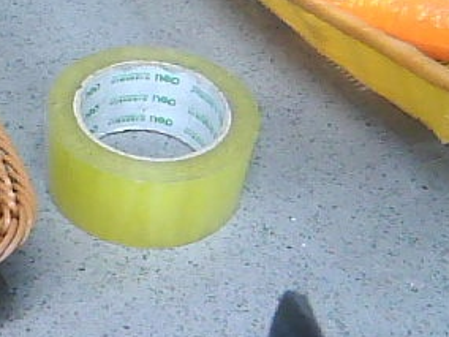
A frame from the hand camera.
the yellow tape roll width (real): 0.101 m.
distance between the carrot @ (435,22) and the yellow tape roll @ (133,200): 0.240 m.
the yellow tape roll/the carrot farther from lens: The carrot.
